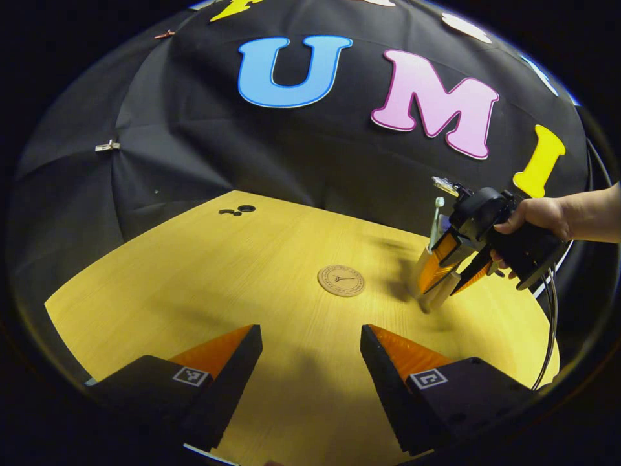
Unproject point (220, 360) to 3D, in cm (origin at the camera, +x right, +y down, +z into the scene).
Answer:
(-5.2, 8.2, 8.8)

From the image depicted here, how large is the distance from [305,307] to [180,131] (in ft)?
2.351

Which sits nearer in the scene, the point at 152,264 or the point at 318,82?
the point at 152,264

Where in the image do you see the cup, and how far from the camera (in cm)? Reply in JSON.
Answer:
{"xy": [440, 294], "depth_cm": 27.8}

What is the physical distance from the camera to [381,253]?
1.593ft

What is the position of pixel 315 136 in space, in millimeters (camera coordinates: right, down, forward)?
(14, -306, 524)

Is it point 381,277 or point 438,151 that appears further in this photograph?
point 438,151

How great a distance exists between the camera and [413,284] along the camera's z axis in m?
0.356

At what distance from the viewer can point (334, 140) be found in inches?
20.47

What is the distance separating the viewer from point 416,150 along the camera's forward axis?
471mm

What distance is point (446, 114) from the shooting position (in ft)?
1.241

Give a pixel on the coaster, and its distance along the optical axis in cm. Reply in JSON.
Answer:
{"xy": [340, 281], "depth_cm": 36.3}

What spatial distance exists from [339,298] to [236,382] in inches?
10.36

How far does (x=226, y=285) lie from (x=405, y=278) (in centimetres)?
35.0

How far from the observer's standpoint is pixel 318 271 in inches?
15.19

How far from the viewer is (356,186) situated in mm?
599

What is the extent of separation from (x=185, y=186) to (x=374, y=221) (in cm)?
66.6

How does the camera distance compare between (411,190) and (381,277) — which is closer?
(381,277)

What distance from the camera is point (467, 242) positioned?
0.733ft
